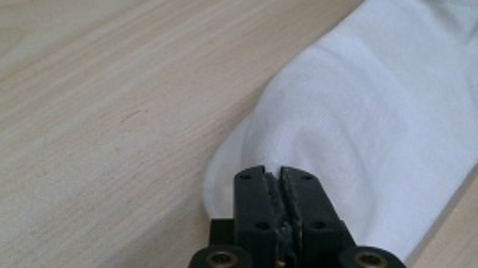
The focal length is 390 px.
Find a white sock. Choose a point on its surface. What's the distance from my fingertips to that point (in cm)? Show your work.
Where the fingertips would meet: pixel (274, 203), depth ≈ 11.2 cm
White sock: pixel (384, 109), depth ≈ 15.2 cm
Forward = object depth - fingertip depth = 15.2 - 11.2 = 4.0 cm
Right of the fingertips ≈ 4.7 cm
Down from the fingertips ≈ -3.5 cm
Straight-line distance = sqrt(forward^2 + right^2 + down^2) = sqrt(4.0^2 + 4.7^2 + (-3.5)^2) = 7.1 cm
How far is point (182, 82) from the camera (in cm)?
16.2
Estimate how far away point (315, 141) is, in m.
0.112
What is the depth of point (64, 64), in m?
0.154
